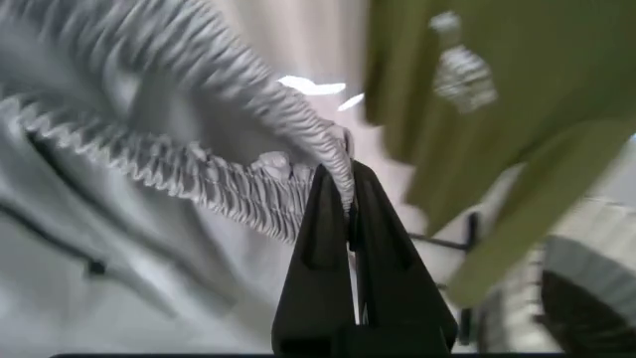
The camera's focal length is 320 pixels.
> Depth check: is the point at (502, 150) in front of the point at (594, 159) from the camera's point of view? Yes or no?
no
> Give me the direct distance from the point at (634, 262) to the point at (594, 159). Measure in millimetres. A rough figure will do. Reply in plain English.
The Euclidean distance from the point at (634, 262) to the point at (594, 159) measures 540 mm.
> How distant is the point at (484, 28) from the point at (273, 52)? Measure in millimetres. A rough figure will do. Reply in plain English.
The point at (273, 52) and the point at (484, 28) sit about 1220 mm from each other.
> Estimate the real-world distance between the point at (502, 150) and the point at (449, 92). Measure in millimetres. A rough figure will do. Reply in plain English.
Measured in 3D, the distance from the point at (502, 150) to the point at (449, 92) is 102 mm.
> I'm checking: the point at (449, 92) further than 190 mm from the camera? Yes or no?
yes
